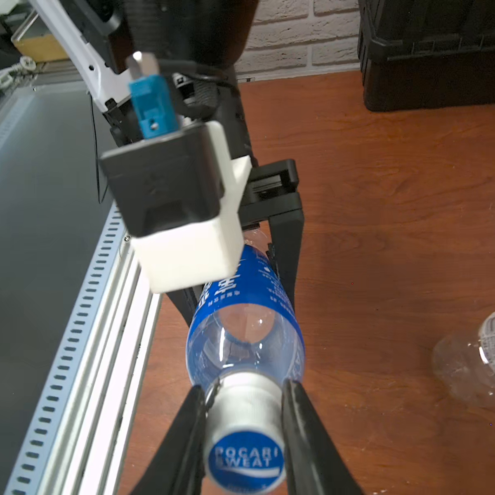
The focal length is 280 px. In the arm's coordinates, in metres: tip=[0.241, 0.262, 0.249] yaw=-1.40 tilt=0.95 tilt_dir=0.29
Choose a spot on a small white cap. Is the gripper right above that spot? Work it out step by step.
Small white cap: pixel (243, 446)
Where the gripper would land: (248, 401)
Error right in the image ≈ 0.001 m
Error up in the image ≈ -0.010 m
Image right, in the arm's axes = (cos(yaw), sin(yaw)) = (cos(-1.40), sin(-1.40)) = (0.170, -0.985)
Image up, in the arm's axes = (-sin(yaw), cos(yaw)) = (0.985, 0.170)
Move = error right × image right + error up × image up = 0.001 × (0.170, -0.985) + (-0.010) × (0.985, 0.170) = (-0.010, -0.003) m
Goal = tip + move = (0.241, 0.262) + (-0.010, -0.003) = (0.231, 0.259) m
Length of the move = √((-0.010)² + (-0.003)²) = 0.010 m
Lined up (within 0.02 m)? 0.010 < 0.02, so yes
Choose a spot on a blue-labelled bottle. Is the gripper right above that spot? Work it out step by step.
Blue-labelled bottle: pixel (246, 347)
Where the gripper would land: (248, 401)
Error right in the image ≈ -0.001 m
Error up in the image ≈ 0.016 m
Image right, in the arm's axes = (cos(yaw), sin(yaw)) = (cos(-1.40), sin(-1.40)) = (0.170, -0.985)
Image up, in the arm's axes = (-sin(yaw), cos(yaw)) = (0.985, 0.170)
Move = error right × image right + error up × image up = -0.001 × (0.170, -0.985) + 0.016 × (0.985, 0.170) = (0.016, 0.004) m
Goal = tip + move = (0.241, 0.262) + (0.016, 0.004) = (0.257, 0.266) m
Length of the move = √(0.016² + 0.004²) = 0.016 m
Lined up (within 0.02 m)? 0.016 < 0.02, so yes
